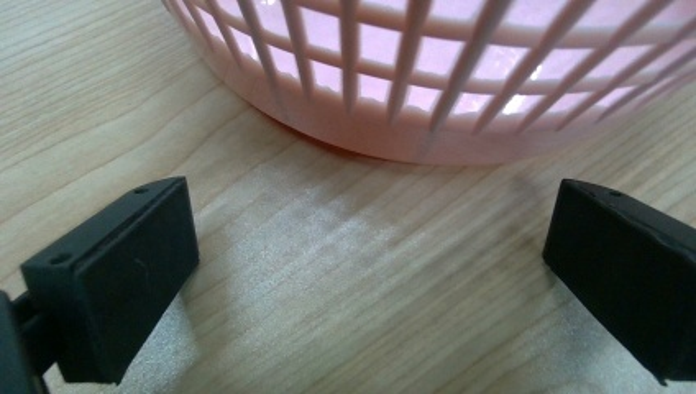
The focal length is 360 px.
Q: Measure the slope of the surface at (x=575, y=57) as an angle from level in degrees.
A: 82
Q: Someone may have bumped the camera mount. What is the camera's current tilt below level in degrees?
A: 68
